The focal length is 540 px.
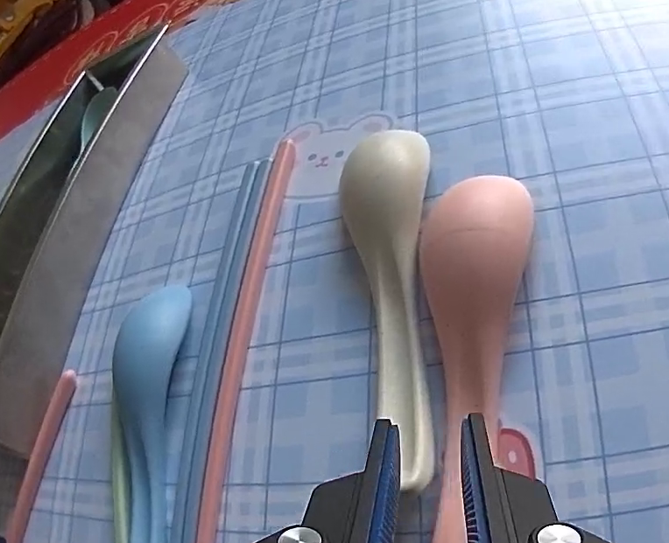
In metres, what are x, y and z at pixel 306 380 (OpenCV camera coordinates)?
(-0.010, 0.036, 0.177)

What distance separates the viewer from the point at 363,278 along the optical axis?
0.620ft

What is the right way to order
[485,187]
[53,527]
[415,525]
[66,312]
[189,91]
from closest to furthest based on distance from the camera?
[415,525]
[485,187]
[53,527]
[66,312]
[189,91]

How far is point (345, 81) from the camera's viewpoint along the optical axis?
26.3 centimetres

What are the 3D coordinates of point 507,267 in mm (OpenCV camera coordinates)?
(50, -2, 151)

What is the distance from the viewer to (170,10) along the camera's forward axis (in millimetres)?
480

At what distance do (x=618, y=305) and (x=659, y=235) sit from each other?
0.094 ft

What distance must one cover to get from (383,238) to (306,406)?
0.199 ft

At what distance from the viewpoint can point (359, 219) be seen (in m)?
0.187

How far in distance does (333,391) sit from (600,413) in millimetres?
83

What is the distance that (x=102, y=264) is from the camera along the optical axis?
0.901ft

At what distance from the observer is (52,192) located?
337 mm

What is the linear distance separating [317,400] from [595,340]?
8.8 centimetres

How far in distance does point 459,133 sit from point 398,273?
0.072 meters

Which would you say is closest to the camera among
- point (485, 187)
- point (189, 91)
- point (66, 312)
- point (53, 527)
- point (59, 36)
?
point (485, 187)

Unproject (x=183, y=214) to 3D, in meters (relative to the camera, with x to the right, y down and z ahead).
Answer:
(-0.075, -0.029, 0.262)

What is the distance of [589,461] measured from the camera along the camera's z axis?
4.86 inches

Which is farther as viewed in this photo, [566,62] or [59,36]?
[59,36]

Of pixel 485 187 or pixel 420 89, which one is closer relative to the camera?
pixel 485 187

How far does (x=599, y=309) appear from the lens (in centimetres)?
14.5

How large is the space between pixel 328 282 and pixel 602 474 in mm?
114

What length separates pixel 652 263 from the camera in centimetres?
14.4

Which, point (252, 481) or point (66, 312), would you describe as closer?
point (252, 481)
